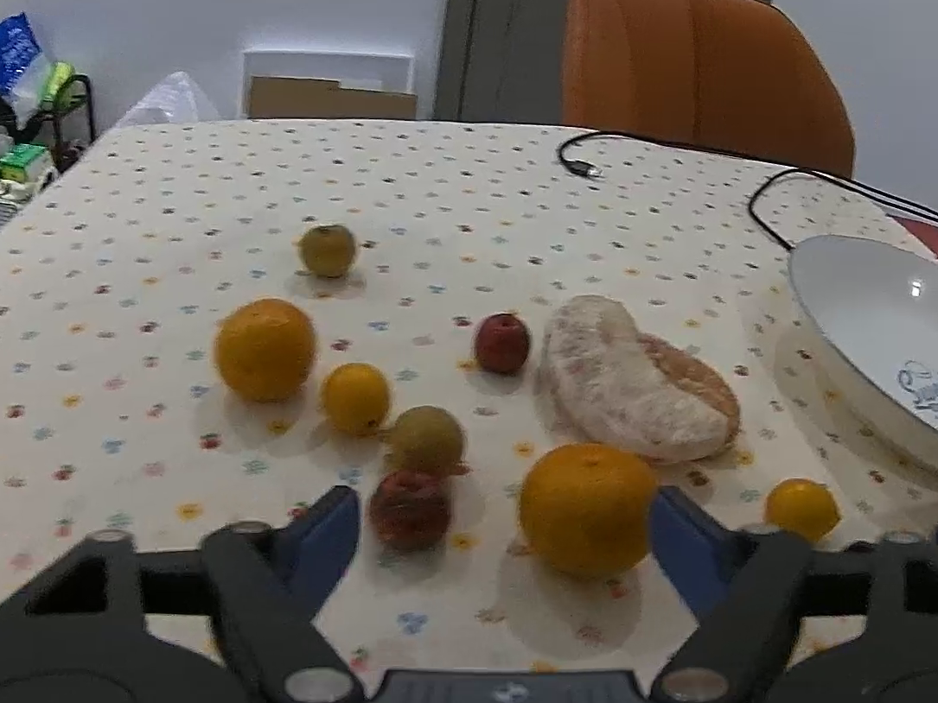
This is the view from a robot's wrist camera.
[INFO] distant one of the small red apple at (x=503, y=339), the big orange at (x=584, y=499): The small red apple
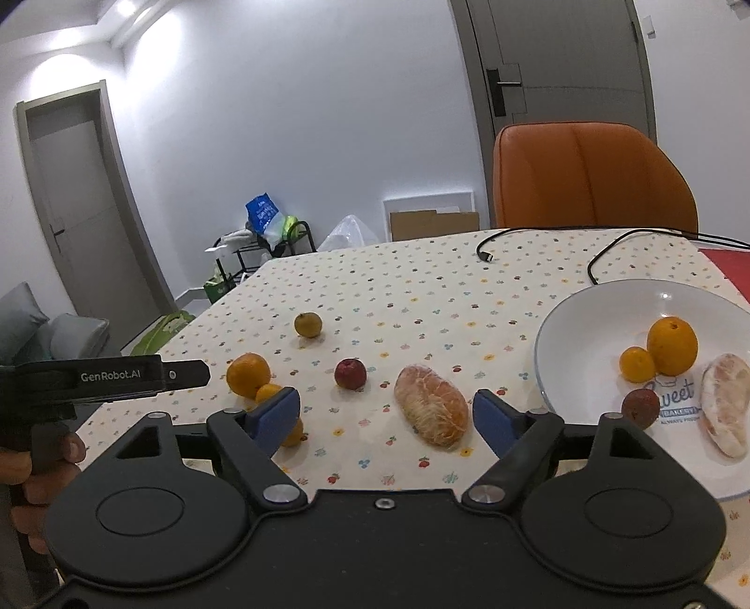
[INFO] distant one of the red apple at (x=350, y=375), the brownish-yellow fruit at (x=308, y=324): The brownish-yellow fruit
